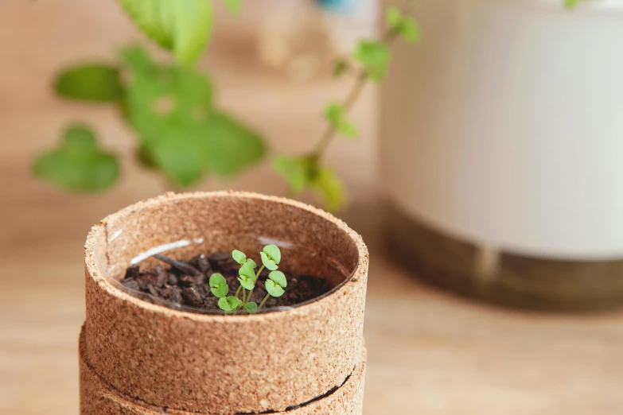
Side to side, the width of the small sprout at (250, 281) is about 2 centimetres.
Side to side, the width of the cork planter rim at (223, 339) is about 6 centimetres.
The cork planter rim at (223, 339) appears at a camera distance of 26 centimetres.
